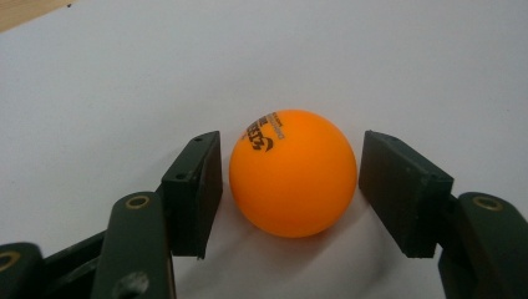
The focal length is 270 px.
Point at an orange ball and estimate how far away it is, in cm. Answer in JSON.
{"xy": [293, 172], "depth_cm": 7.2}
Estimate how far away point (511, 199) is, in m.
0.103
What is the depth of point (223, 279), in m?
0.092
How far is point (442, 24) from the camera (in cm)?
15.1
